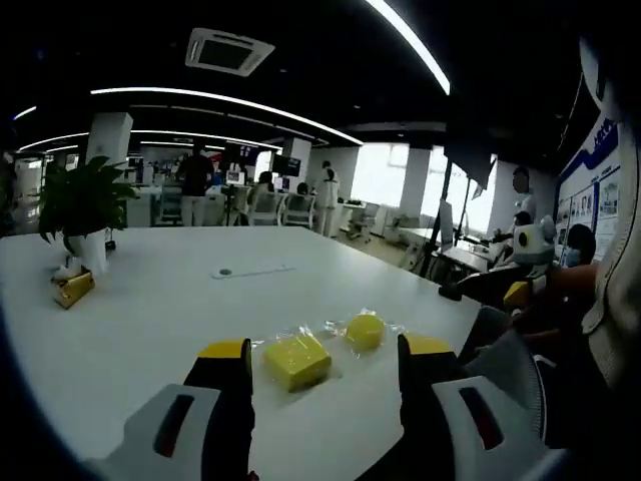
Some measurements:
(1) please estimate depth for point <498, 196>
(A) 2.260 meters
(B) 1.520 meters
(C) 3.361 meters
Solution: (C) 3.361 meters
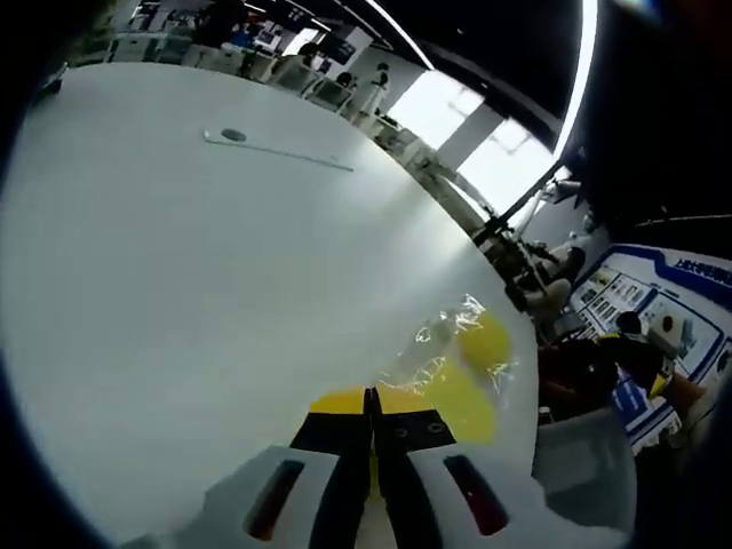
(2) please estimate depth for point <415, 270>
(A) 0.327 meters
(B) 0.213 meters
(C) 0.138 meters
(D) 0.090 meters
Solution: (A) 0.327 meters
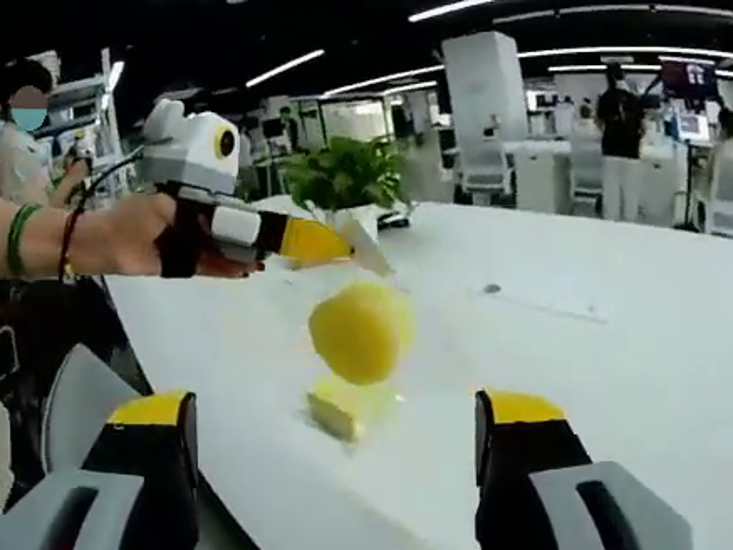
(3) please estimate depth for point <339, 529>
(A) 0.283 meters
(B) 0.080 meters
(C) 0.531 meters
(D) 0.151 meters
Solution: (A) 0.283 meters
